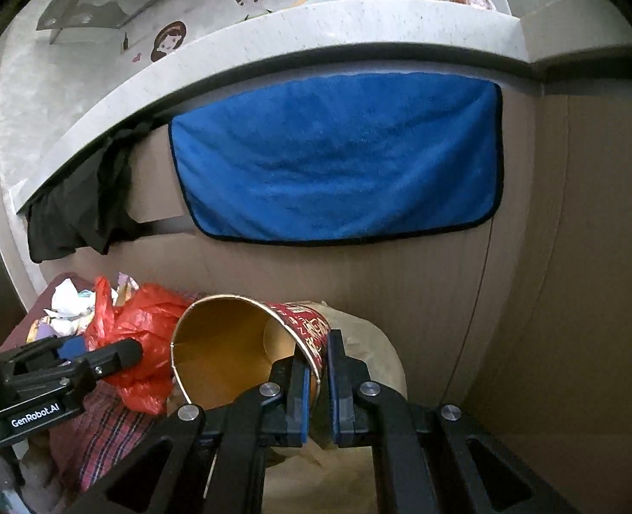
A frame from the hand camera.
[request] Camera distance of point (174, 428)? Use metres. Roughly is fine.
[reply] Point (174, 428) lies at roughly 0.05 metres from the camera.
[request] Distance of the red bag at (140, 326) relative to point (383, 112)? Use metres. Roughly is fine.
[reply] The segment joining point (383, 112) and the red bag at (140, 326) has a length of 0.26 metres.
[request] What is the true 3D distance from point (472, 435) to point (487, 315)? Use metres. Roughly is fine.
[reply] Taking depth into account, point (472, 435) and point (487, 315) are 0.31 metres apart.
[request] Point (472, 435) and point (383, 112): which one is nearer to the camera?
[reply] Of point (472, 435) and point (383, 112), the camera is closer to point (472, 435).
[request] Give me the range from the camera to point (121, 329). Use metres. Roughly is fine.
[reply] The camera is separated from point (121, 329) by 0.14 metres.
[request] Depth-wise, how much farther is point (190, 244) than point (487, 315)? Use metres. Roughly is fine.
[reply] With point (487, 315) set to zero depth, point (190, 244) sits at 0.05 metres.
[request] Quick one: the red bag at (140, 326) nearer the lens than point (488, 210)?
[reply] yes
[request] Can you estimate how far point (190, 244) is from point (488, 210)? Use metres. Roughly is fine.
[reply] The distance of point (488, 210) from point (190, 244) is about 0.37 metres.
